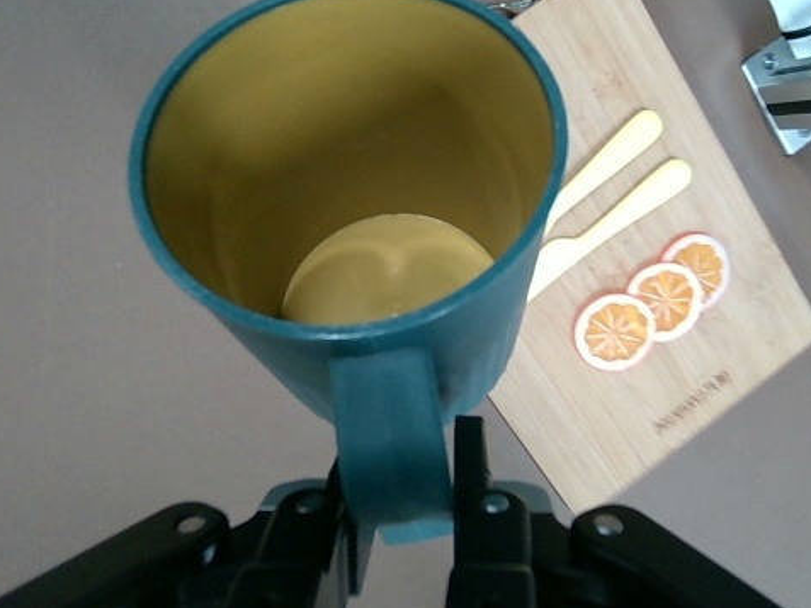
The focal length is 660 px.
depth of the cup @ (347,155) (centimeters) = 18.0
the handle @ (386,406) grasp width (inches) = 0.7
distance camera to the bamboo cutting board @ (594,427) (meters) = 0.478
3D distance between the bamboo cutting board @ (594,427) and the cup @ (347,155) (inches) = 14.3
